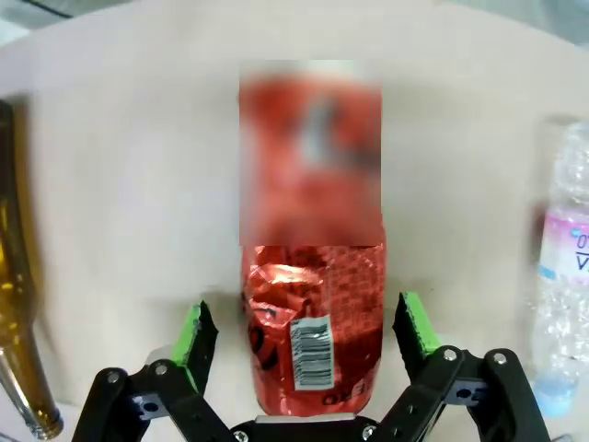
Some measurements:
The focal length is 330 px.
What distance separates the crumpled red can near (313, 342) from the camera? I'd say 10.4 cm.
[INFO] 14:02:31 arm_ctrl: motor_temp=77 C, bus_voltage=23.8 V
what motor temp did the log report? 77 C
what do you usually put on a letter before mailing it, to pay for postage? a stamp
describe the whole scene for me An open black gripper with green pads reaches in from the bottom of the view, over a pale table. A dented red can with a barcode lies in the middle, its upper part hidden by a blurred rectangle. A brown glass bottle is on the left and a clear plastic bottle with a pink and white label is on the right, both partly cut off.
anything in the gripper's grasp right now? no, the jaws look open
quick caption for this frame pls A wrist-camera view of a crumpled red can, partly blurred, between open gripper fingers on a pale table, with bottles at either side.
